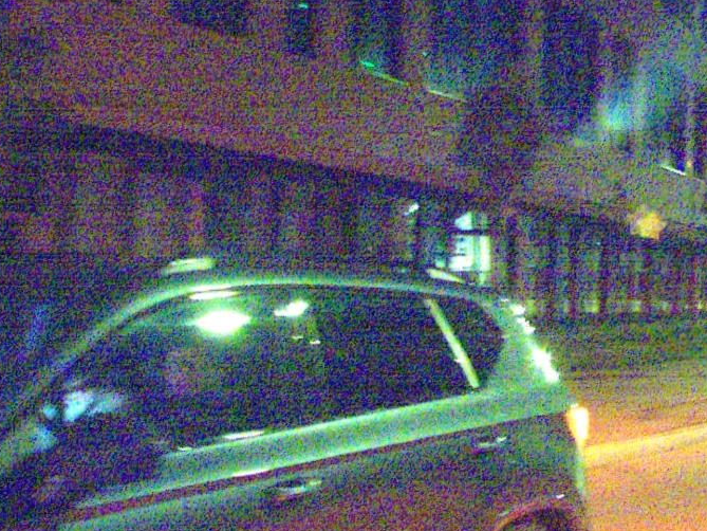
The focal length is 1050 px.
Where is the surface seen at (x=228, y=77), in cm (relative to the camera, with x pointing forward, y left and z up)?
(1600, 193, 277)

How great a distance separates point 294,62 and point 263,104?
990 millimetres

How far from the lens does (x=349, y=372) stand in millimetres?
3280

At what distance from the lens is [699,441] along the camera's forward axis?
10.7 m

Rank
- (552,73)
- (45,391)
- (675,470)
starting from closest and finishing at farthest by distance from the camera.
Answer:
1. (45,391)
2. (675,470)
3. (552,73)

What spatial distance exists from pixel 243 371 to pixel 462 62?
19.3 metres

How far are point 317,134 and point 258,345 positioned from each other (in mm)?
14483

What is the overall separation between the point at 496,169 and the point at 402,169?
455 centimetres

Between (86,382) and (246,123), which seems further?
(246,123)

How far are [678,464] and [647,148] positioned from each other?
21.2 m

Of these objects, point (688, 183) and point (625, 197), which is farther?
point (688, 183)

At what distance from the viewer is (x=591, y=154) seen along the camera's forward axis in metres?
26.3

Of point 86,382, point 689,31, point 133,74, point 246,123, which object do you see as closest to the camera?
point 86,382

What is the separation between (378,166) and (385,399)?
17.5m

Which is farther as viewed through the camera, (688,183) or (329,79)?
(688,183)

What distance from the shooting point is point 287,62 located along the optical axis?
673 inches

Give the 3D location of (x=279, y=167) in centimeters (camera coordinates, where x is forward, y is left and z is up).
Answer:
(1975, 143, 176)

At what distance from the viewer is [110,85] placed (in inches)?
560

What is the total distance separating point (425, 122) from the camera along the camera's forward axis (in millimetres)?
20289

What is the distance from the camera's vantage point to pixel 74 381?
3968 mm

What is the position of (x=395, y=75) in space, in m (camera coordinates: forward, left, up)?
(19.45, -0.71, 3.32)

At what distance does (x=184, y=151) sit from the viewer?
17.9m

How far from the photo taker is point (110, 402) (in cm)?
392
